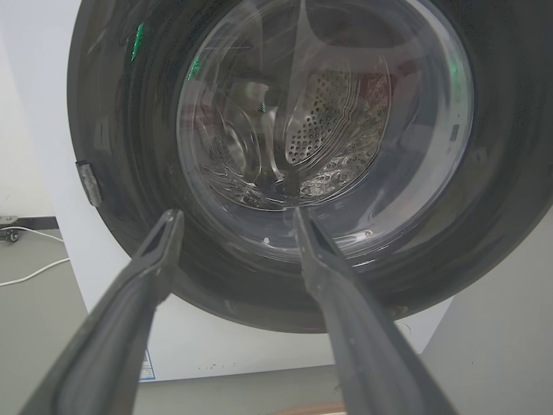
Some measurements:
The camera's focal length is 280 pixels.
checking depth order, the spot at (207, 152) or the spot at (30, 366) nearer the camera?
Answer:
spot at (207, 152)
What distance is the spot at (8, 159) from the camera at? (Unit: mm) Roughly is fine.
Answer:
761
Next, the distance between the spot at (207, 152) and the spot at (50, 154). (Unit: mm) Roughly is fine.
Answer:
170
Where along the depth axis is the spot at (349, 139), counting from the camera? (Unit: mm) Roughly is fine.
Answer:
400
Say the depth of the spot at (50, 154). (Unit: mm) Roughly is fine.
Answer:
272
